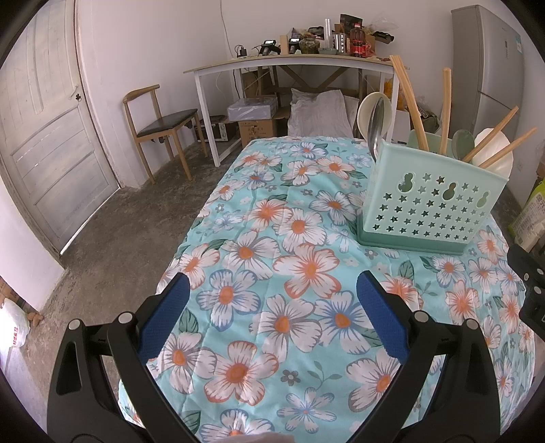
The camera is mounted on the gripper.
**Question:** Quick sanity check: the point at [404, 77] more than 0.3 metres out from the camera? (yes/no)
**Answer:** No.

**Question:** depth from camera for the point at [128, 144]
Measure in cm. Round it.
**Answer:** 121 centimetres.

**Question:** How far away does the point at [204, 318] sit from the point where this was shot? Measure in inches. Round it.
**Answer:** 7 inches.

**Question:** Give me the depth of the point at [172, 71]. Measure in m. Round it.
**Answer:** 1.33 metres.

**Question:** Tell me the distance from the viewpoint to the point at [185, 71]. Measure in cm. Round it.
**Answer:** 95 centimetres.

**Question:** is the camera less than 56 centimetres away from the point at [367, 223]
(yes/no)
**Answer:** Yes.

